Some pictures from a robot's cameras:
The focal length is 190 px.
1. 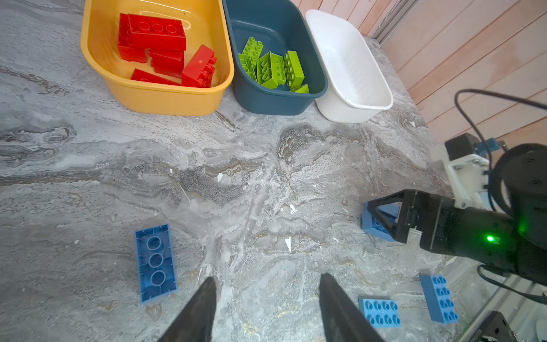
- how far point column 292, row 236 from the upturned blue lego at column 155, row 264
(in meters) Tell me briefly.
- roughly 0.170 m
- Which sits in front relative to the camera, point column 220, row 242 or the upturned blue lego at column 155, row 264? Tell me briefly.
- The closer one is the upturned blue lego at column 155, row 264.
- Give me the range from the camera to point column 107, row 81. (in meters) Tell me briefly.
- That's 0.215 m.
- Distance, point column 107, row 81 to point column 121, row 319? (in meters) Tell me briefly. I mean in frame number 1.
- Around 0.232 m.
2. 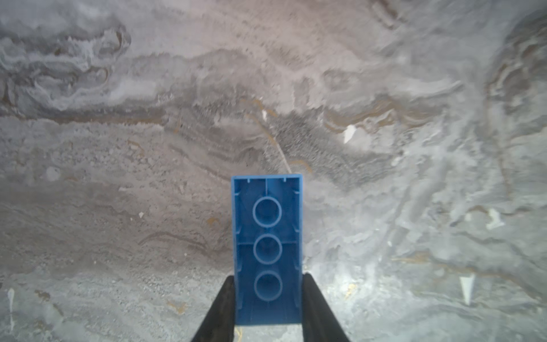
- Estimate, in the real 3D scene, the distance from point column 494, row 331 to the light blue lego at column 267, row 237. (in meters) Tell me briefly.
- 0.181 m
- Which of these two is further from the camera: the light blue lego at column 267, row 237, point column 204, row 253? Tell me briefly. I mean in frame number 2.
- My answer is point column 204, row 253.
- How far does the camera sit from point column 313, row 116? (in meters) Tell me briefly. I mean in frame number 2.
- The camera is 0.138 m from point column 313, row 116.
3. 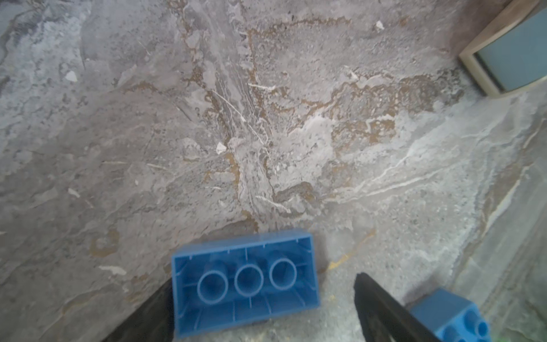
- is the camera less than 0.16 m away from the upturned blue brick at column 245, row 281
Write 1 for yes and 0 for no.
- 1
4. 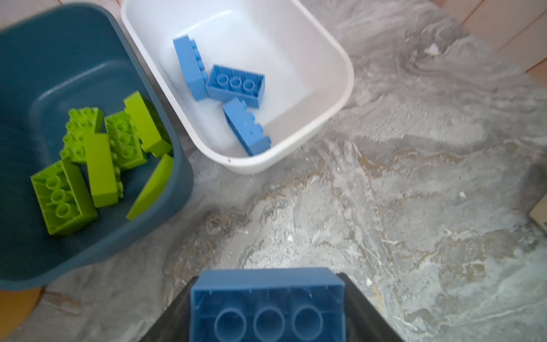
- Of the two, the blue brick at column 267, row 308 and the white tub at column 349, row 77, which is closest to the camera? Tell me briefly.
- The blue brick is closest.
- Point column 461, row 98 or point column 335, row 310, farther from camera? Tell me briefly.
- It would be point column 461, row 98.
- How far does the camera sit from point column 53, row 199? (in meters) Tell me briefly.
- Somewhere near 0.186 m.
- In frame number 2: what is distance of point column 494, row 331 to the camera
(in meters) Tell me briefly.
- That's 0.135 m.
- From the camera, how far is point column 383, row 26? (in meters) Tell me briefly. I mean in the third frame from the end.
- 0.139 m or so.
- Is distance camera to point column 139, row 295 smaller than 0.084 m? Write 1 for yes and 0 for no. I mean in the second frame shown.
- 0
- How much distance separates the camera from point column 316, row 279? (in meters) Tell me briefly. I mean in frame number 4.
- 0.085 m or so.
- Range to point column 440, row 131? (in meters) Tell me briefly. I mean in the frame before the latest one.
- 0.138 m or so.
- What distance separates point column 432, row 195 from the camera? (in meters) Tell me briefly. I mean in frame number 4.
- The camera is 0.212 m from point column 432, row 195.
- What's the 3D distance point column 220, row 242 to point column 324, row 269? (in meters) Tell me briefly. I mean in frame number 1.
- They're about 0.154 m apart.
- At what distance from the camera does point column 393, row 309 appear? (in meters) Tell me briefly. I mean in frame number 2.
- Point column 393, row 309 sits about 0.135 m away.
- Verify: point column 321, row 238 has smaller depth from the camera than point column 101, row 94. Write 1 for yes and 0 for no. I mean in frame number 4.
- 1
